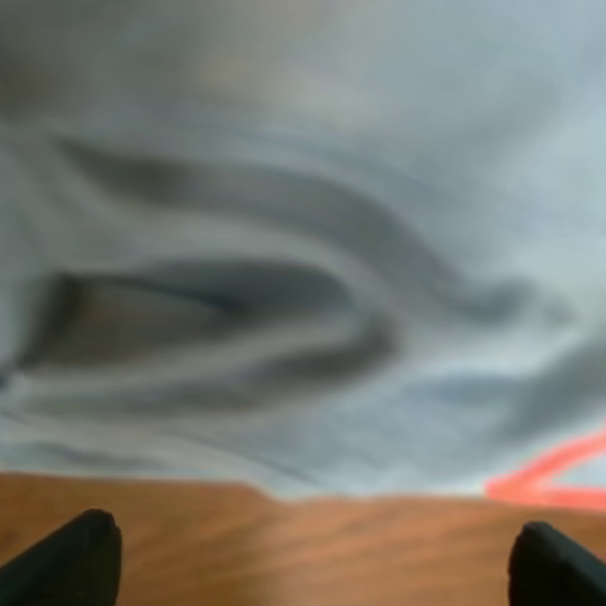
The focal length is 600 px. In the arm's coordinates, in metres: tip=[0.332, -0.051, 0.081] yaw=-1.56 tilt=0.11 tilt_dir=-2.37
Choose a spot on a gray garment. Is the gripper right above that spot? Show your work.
Gray garment: pixel (230, 258)
Going straight down, the gripper lands at: (296, 302)
Offset right in the picture ≈ -0.018 m
Offset up in the picture ≈ 0.012 m
Picture right, in the arm's axes = (cos(yaw), sin(yaw)) = (cos(-1.56), sin(-1.56)) = (0.011, -1.000)
Picture up, in the arm's axes = (-sin(yaw), cos(yaw)) = (1.000, 0.011)
Move = offset right × picture right + offset up × picture up = -0.018 × (0.011, -1.000) + 0.012 × (1.000, 0.011) = (0.012, 0.018) m
New position = tip + move = (0.332, -0.051) + (0.012, 0.018) = (0.344, -0.033) m
Length of the move = √(0.012² + 0.018²) = 0.022 m
Lined up (within 0.02 m)? 0.022 ≥ 0.02, so no
